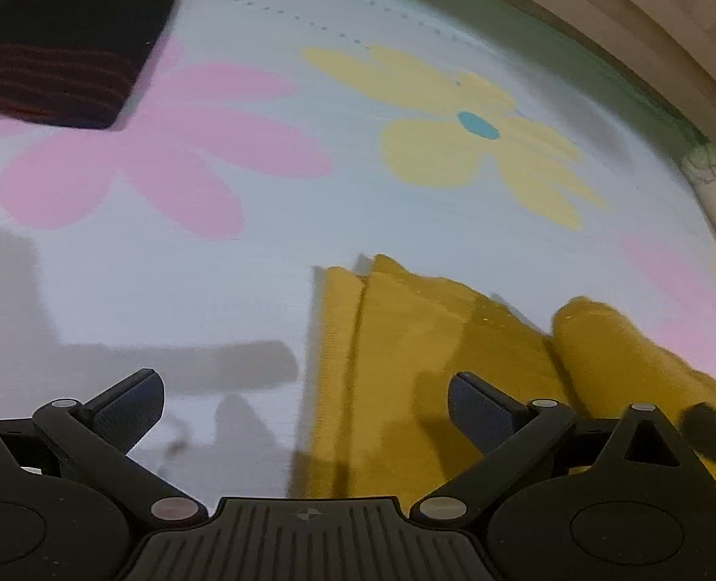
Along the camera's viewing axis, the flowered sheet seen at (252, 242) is 9.0 in out.
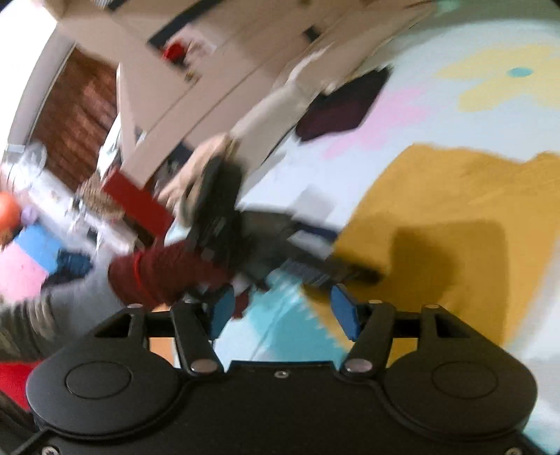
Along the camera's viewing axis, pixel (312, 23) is 32.3 in out.
